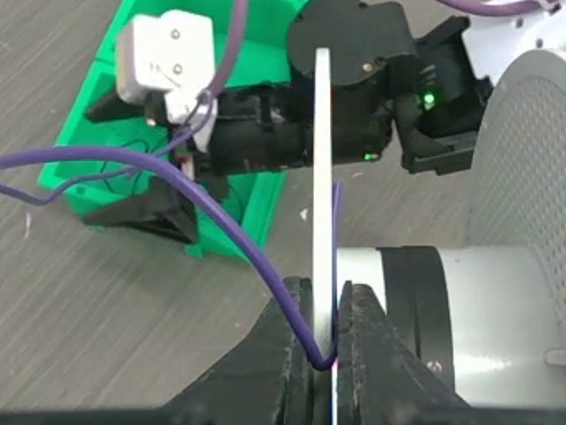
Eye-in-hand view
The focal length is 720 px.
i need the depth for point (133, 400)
~59 cm
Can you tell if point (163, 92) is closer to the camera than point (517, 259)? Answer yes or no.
No
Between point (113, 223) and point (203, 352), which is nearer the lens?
Point (113, 223)
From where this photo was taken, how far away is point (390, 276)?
~19 cm
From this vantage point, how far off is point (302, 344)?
~10 cm
